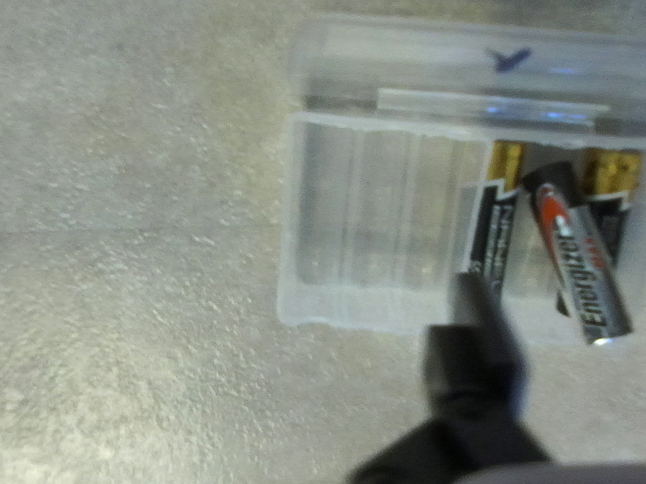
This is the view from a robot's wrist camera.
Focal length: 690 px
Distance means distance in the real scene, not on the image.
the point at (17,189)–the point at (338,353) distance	108 mm
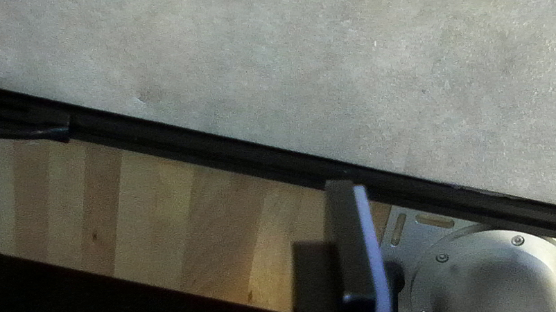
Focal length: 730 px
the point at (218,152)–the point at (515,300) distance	225 mm
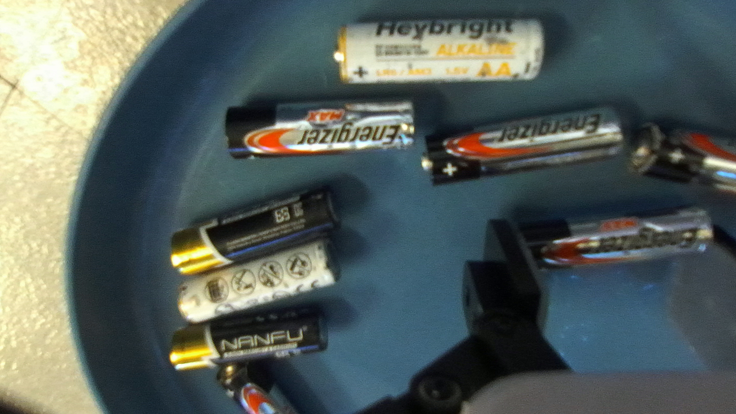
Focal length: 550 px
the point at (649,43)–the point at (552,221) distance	52 mm
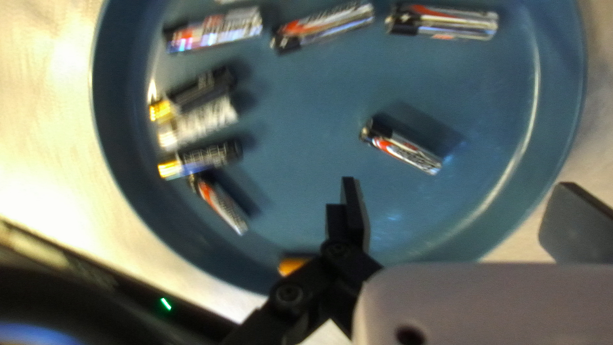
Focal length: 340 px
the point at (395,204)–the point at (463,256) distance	57 mm
